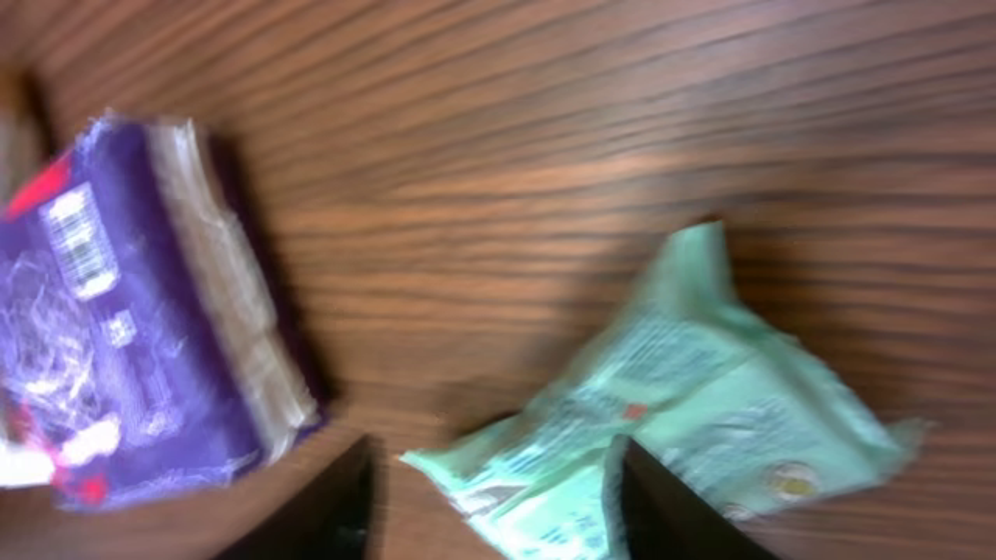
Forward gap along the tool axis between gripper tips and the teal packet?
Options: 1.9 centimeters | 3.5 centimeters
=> 3.5 centimeters
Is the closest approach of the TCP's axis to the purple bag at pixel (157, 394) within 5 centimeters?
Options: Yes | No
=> No
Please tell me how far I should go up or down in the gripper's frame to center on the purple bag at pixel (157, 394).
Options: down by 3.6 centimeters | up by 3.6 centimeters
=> down by 3.6 centimeters
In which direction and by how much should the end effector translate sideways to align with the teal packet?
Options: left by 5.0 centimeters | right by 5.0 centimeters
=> right by 5.0 centimeters
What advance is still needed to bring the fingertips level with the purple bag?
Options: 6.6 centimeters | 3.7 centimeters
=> 6.6 centimeters
